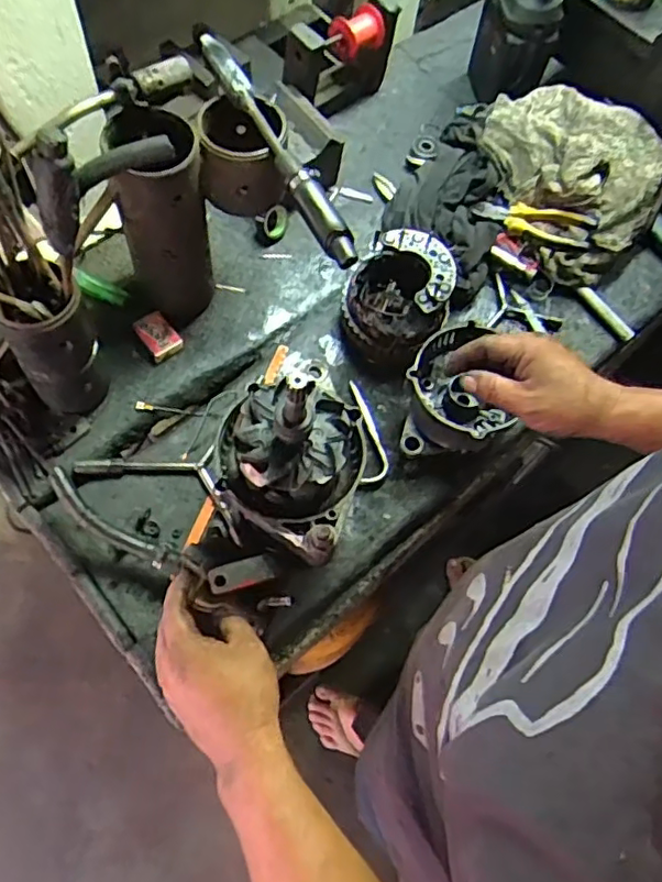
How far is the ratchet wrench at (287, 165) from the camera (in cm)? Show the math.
Edge pixels: (202, 30), (352, 266)
Physical size across the line of sight: about 26.1 cm
Size in the image = sqrt((352 - 202)^2 + (266 - 30)^2) = 280 px
Focal length: about 650 px
Distance from the camera = focal length * physical size / size in the image = 650 * 26.1 / 280 = 60.6 cm
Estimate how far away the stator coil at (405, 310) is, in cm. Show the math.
Edge pixels: (439, 240), (355, 357)
Physical size across the line of sight: about 17.1 cm
Size in the image = sqrt((439 - 355)^2 + (357 - 240)^2) = 144 px
Distance from the camera = focal length * physical size / size in the image = 650 * 17.1 / 144 = 77.2 cm
